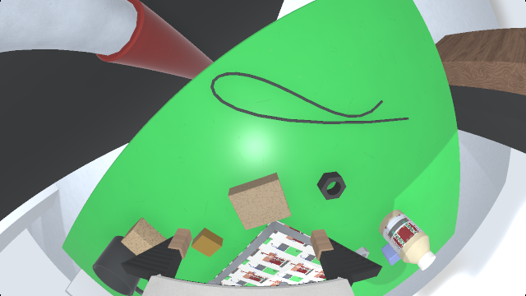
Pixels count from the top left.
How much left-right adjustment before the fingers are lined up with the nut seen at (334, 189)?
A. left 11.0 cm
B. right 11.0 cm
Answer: B
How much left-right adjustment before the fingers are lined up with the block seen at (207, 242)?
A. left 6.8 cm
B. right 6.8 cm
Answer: A
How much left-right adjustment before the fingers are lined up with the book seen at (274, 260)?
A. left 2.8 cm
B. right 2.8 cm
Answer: B
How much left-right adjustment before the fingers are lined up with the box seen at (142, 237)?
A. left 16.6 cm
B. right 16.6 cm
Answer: A
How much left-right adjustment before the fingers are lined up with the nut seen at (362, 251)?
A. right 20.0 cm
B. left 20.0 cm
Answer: A
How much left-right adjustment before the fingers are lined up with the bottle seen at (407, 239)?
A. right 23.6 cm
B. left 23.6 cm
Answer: A
